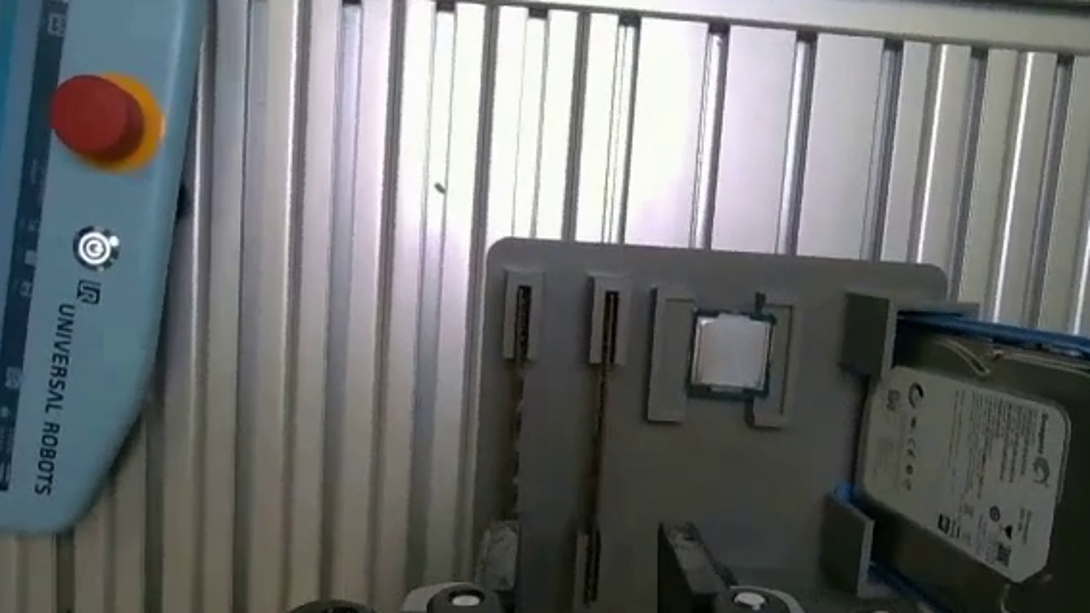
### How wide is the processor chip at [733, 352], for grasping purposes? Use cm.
3.3 cm

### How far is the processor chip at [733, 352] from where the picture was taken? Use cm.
32.5 cm

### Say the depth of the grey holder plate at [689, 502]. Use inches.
13.5 in

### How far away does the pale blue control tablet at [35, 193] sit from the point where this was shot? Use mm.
295 mm

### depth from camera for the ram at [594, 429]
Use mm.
336 mm

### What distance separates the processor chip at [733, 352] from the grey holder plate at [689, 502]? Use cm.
7.2 cm

